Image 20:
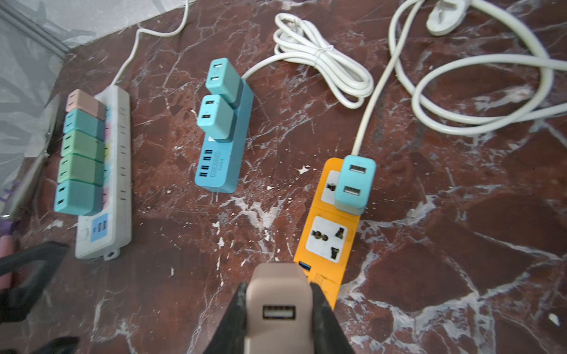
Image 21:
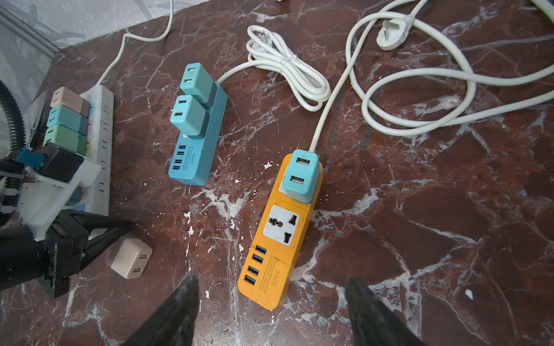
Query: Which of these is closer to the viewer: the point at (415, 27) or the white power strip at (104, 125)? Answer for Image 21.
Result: The point at (415, 27)
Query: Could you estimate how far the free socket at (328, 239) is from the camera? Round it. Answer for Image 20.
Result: 8 in
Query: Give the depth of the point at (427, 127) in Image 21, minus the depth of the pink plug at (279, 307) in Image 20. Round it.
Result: 6 in
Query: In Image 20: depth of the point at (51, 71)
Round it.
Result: 24 in
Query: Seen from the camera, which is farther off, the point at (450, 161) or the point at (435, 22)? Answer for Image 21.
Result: The point at (435, 22)
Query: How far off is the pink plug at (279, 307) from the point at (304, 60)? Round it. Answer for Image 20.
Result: 12 in
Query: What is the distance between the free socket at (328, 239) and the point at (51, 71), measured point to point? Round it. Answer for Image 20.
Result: 36 in
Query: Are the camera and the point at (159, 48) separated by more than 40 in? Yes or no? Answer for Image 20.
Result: No
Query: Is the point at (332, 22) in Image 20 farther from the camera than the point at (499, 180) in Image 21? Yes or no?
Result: Yes
